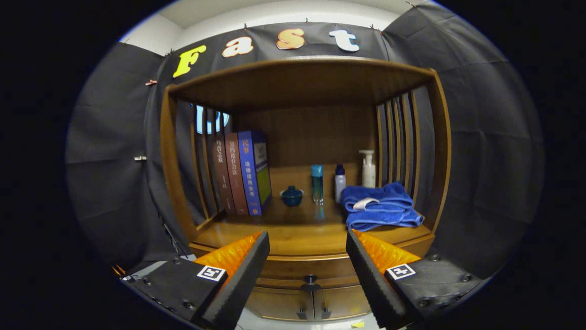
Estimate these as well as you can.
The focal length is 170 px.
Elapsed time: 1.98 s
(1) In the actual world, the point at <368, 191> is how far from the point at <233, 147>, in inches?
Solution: 14.9
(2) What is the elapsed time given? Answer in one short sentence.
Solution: The elapsed time is 1.98 s.
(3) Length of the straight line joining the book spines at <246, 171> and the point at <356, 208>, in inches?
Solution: 11.7
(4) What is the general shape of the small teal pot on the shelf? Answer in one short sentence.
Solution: The pot is rounded.
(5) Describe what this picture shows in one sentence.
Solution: A wide-angle view shows a gripper in front of a wooden cabinet holding books, bottles, a small teal pot and a blue cloth, with colorful letters on the dark curtain above.
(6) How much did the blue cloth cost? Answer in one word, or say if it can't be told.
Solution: Unknown
